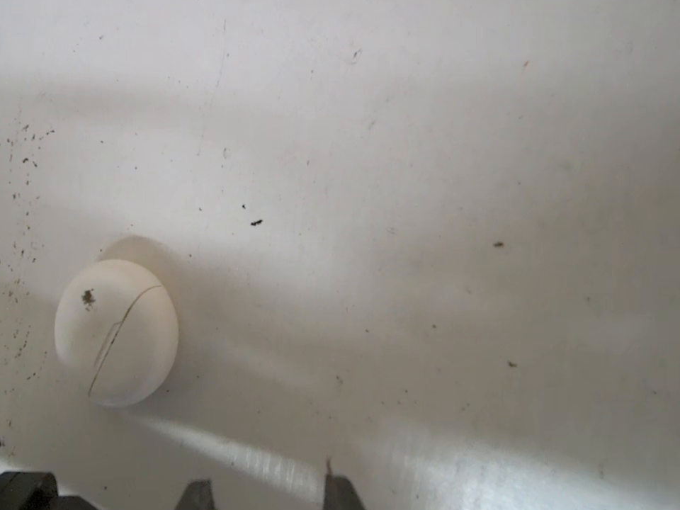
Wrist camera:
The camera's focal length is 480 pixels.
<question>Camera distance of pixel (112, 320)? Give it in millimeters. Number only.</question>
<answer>155</answer>
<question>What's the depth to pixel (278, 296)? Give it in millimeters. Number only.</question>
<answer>162</answer>
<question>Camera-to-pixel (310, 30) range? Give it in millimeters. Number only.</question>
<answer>157</answer>
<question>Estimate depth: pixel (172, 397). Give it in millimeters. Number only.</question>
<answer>174</answer>
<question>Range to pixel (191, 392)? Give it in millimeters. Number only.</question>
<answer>171</answer>
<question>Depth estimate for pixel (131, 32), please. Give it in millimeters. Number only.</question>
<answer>175</answer>
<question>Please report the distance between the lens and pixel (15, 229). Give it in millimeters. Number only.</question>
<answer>193</answer>
